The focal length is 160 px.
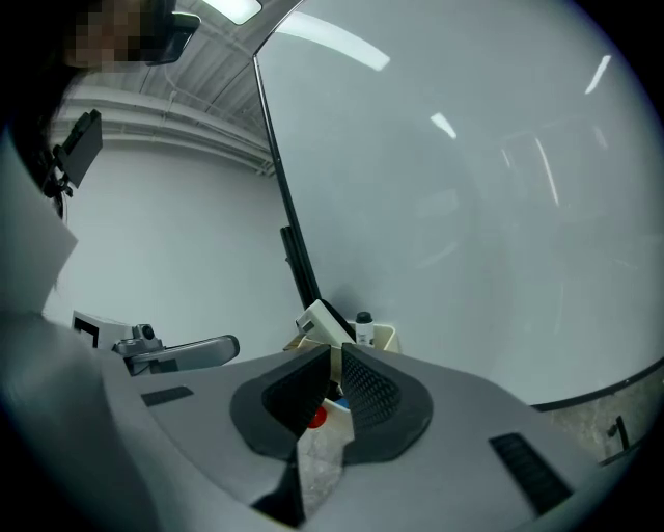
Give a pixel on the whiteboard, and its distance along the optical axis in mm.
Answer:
(467, 208), 117 mm

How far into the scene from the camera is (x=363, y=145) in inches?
6.41

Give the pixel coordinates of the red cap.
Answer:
(316,419)

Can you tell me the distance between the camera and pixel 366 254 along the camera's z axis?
19.7cm

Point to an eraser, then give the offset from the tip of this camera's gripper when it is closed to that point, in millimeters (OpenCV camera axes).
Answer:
(324, 319), offset (-5, 16, 93)

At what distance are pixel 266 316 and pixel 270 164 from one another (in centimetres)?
205.8

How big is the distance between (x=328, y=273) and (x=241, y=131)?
188.7cm

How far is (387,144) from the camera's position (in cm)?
14.6

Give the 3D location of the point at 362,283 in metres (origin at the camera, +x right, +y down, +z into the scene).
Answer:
(0.040, 0.022, 0.210)

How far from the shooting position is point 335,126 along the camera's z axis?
6.92 inches

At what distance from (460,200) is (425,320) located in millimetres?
137

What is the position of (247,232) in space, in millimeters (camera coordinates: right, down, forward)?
(-990, -399, 1653)

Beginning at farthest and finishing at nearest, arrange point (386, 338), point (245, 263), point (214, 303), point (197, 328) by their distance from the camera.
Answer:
point (245, 263)
point (214, 303)
point (197, 328)
point (386, 338)

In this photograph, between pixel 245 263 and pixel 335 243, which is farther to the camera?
pixel 245 263

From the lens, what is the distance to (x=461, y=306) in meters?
0.139

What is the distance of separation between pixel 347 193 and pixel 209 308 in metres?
1.502

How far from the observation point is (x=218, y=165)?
1.388 meters

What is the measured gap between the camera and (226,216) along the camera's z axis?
1441 millimetres

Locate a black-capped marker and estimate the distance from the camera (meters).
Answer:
(365, 323), 0.195 meters

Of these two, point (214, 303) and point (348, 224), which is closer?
point (348, 224)

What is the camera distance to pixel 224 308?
1.247 meters
